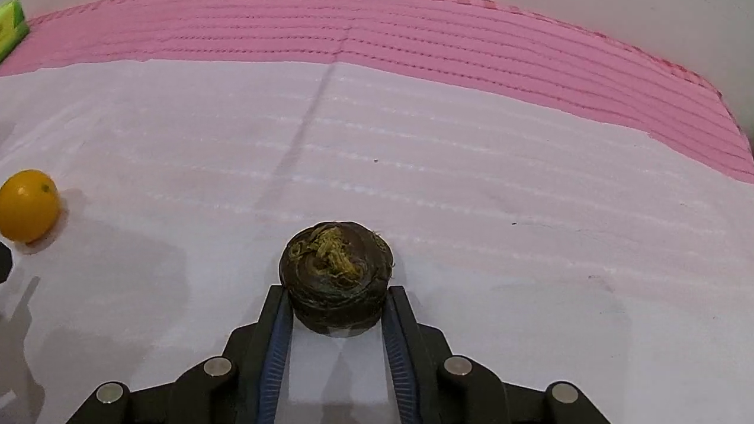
how far between the orange fruit located at column 27, row 204 and the dark wrinkled fruit located at column 336, row 266 The distance is about 5.9 in.
How wide does the dark wrinkled fruit located at column 336, row 266 measure? The dark wrinkled fruit located at column 336, row 266: about 1.4 in.
Say the depth of the orange fruit located at column 27, row 204. About 5.0 in from the camera.
Camera distance of the dark wrinkled fruit located at column 336, row 266? The dark wrinkled fruit located at column 336, row 266 sits about 4.4 in away.
